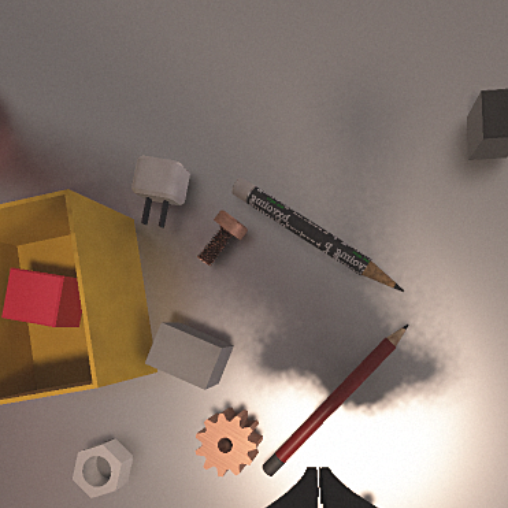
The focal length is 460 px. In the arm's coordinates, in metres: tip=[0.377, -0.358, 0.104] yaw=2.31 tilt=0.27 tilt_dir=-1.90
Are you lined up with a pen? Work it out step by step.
Pen: pixel (333, 403)
Going straight down, the gripper lands at: (332, 412)
Offset right in the image ≈ 0.000 m
Offset up in the image ≈ 0.006 m
Image right, in the arm's axes = (cos(yaw), sin(yaw)) = (cos(2.31), sin(2.31)) = (-0.674, 0.739)
Image up, in the arm's axes = (-sin(yaw), cos(yaw)) = (-0.739, -0.674)
Move = offset right × image right + offset up × image up = 0.000 × (-0.674, 0.739) + 0.006 × (-0.739, -0.674) = (-0.004, -0.004) m
Goal = tip + move = (0.377, -0.358) + (-0.004, -0.004) = (0.373, -0.362) m
Distance to move = √((-0.004)² + (-0.004)²) = 0.006 m
Lined up (within 0.02 m)? 0.006 < 0.02, so yes
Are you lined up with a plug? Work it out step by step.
Plug: pixel (159, 184)
Going straight down, the gripper lands at: (332, 412)
Offset right in the image ≈ -0.117 m
Offset up in the image ≈ 0.150 m
Image right, in the arm's axes = (cos(yaw), sin(yaw)) = (cos(2.31), sin(2.31)) = (-0.674, 0.739)
Image up, in the arm's axes = (-sin(yaw), cos(yaw)) = (-0.739, -0.674)
Move = offset right × image right + offset up × image up = -0.117 × (-0.674, 0.739) + 0.150 × (-0.739, -0.674) = (-0.032, -0.188) m
Goal = tip + move = (0.377, -0.358) + (-0.032, -0.188) = (0.345, -0.546) m
Distance to move = √((-0.032)² + (-0.188)²) = 0.191 m
Lined up (within 0.02 m)? 0.191 ≥ 0.02, so no
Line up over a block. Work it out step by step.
Block: pixel (189, 355)
Going straight down, the gripper lands at: (332, 412)
Offset right in the image ≈ -0.091 m
Offset up in the image ≈ 0.037 m
Image right, in the arm's axes = (cos(yaw), sin(yaw)) = (cos(2.31), sin(2.31)) = (-0.674, 0.739)
Image up, in the arm's axes = (-sin(yaw), cos(yaw)) = (-0.739, -0.674)
Move = offset right × image right + offset up × image up = -0.091 × (-0.674, 0.739) + 0.037 × (-0.739, -0.674) = (0.034, -0.092) m
Goal = tip + move = (0.377, -0.358) + (0.034, -0.092) = (0.411, -0.450) m
Distance to move = √(0.034² + (-0.092)²) = 0.098 m
Already lined up (within 0.02 m)? 0.098 ≥ 0.02, so no
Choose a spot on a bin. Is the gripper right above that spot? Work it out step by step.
Bin: pixel (23, 349)
Going straight down, the gripper lands at: (332, 412)
Offset right in the image ≈ -0.221 m
Offset up in the image ≈ 0.036 m
Image right, in the arm's axes = (cos(yaw), sin(yaw)) = (cos(2.31), sin(2.31)) = (-0.674, 0.739)
Image up, in the arm's axes = (-sin(yaw), cos(yaw)) = (-0.739, -0.674)
Move = offset right × image right + offset up × image up = -0.221 × (-0.674, 0.739) + 0.036 × (-0.739, -0.674) = (0.122, -0.188) m
Goal = tip + move = (0.377, -0.358) + (0.122, -0.188) = (0.499, -0.546) m
Distance to move = √(0.122² + (-0.188)²) = 0.224 m
Lined up (within 0.02 m)? 0.224 ≥ 0.02, so no
